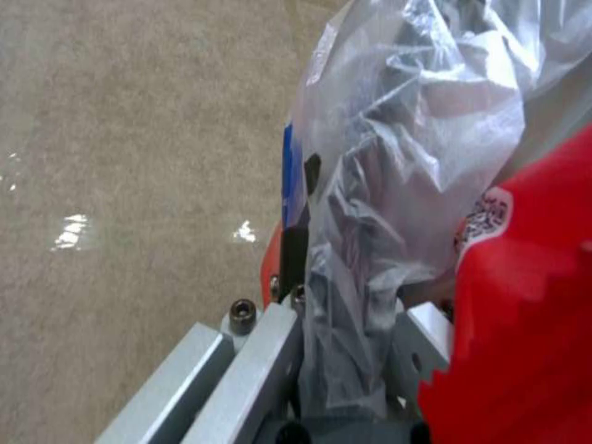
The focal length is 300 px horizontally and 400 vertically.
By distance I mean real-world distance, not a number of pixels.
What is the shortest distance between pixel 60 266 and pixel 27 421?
0.140m

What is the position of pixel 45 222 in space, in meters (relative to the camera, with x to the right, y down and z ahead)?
(-0.347, 0.001, 0.412)

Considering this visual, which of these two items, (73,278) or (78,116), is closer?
(73,278)

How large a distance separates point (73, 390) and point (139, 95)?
1.266ft

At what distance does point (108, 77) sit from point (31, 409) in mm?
421

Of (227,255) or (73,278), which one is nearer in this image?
(73,278)

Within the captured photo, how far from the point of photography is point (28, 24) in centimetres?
53.9

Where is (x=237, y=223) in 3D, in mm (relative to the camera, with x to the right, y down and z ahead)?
(-99, 2, 513)

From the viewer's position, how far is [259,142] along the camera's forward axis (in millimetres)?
608

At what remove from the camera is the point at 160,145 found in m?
0.526

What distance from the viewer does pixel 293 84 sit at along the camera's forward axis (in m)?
0.721

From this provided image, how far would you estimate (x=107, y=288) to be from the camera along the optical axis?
40.4 centimetres

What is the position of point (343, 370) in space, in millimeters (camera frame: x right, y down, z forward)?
(14, 33, 88)

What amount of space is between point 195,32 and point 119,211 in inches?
15.29

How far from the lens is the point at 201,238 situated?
480mm

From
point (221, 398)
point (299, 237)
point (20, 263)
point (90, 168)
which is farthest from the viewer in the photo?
point (90, 168)

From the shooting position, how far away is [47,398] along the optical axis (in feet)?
1.105

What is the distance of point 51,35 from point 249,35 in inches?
15.66

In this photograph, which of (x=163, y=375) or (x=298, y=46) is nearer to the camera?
(x=163, y=375)

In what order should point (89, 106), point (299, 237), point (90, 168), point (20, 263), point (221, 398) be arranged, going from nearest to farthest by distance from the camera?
point (221, 398)
point (299, 237)
point (20, 263)
point (90, 168)
point (89, 106)

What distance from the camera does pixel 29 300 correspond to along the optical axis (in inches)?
14.52

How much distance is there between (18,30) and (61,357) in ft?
1.515

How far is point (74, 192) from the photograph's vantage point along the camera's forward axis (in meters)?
0.443
